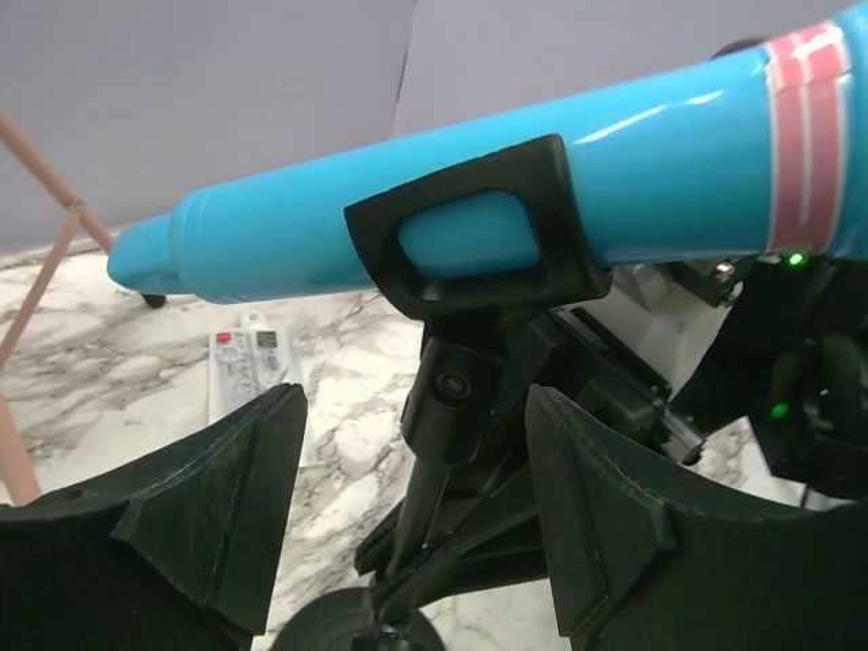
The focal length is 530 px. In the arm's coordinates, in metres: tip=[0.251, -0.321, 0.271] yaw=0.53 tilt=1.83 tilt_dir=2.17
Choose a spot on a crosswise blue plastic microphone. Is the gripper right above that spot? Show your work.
Crosswise blue plastic microphone: pixel (273, 238)
Spot straight below the gripper: (414, 399)
Gap right in the picture ≈ -0.042 m
Gap up in the picture ≈ 0.001 m
Picture right, in the arm's axes = (cos(yaw), sin(yaw)) = (cos(0.53), sin(0.53)) = (0.863, 0.506)
Picture up, in the arm's axes = (-sin(yaw), cos(yaw)) = (-0.506, 0.863)
Move = gap right × picture right + gap up × picture up = -0.042 × (0.863, 0.506) + 0.001 × (-0.506, 0.863) = (-0.037, -0.020) m
New position = tip + move = (0.251, -0.321) + (-0.037, -0.020) = (0.214, -0.341) m
Distance to move = √((-0.037)² + (-0.020)²) = 0.042 m
Lined up (within 0.02 m)? 0.042 ≥ 0.02, so no
